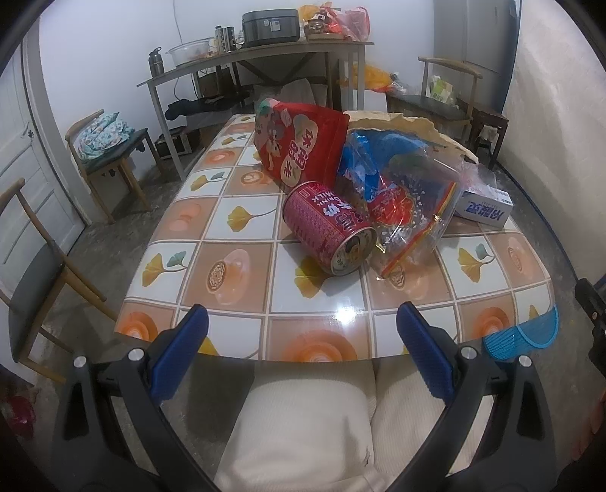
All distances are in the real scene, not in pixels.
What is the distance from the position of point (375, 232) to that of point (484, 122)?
1550mm

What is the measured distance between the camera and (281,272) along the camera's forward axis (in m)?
0.251

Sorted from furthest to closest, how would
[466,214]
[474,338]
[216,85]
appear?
1. [216,85]
2. [466,214]
3. [474,338]

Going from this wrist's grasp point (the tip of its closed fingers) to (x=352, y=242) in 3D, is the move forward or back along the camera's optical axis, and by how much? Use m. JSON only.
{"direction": "forward", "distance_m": 0.078}

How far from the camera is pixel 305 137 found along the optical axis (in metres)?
0.294

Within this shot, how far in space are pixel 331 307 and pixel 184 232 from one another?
22.7 centimetres

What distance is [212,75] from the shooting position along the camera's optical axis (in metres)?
1.423

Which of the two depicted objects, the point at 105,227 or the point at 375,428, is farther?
the point at 105,227

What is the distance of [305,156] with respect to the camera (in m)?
0.296

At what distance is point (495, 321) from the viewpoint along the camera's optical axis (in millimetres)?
183

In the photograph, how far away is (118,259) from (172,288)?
3.599 ft

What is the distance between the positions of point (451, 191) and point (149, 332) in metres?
0.358

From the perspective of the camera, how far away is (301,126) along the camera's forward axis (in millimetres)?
295

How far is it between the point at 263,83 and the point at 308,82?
1.418ft

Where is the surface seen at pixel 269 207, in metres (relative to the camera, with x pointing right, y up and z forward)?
(-0.050, 0.050, 0.330)

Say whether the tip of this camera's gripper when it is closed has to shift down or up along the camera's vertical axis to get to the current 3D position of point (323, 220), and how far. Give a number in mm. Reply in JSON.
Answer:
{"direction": "up", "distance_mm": 55}

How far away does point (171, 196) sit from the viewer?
1289 mm

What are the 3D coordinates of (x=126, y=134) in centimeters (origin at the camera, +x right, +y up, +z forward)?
(-112.9, 67.8, 103.8)

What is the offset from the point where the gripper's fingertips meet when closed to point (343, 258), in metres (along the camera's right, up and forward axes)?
(0.037, 0.019, 0.087)

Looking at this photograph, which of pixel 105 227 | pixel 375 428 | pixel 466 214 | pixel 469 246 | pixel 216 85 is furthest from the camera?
pixel 216 85

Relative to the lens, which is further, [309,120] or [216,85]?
[216,85]

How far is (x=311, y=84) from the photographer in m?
1.380

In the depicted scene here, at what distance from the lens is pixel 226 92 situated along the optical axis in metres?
1.618

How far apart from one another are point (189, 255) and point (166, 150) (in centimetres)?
186.4

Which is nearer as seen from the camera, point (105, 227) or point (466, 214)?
point (466, 214)

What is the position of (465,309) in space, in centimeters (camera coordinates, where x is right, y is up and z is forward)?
(17.3, -7.2, 20.0)

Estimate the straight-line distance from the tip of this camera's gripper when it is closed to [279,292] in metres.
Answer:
0.108
